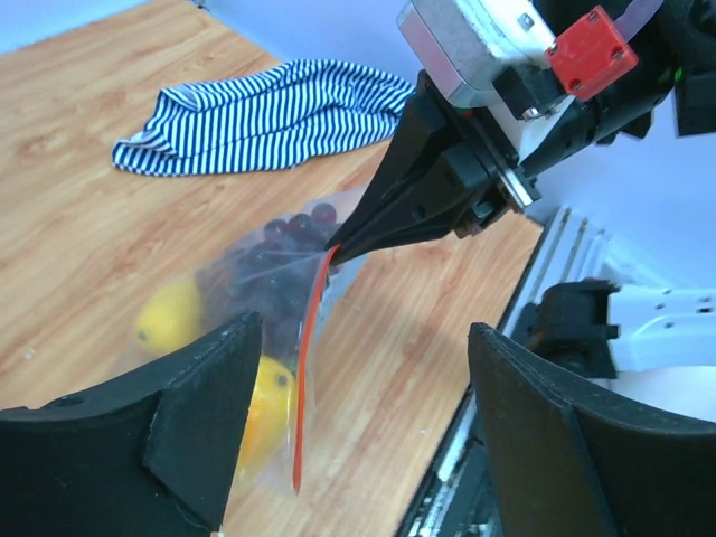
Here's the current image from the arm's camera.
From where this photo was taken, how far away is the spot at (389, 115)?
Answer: Maybe 67.0 cm.
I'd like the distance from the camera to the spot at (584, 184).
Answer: Roughly 64.4 cm from the viewpoint.
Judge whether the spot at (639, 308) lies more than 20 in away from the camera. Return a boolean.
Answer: False
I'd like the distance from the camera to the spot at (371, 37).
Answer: Estimated at 66.1 cm.
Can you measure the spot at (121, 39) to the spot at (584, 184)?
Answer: Best guess: 70.8 cm.
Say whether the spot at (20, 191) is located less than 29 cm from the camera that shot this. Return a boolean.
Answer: False
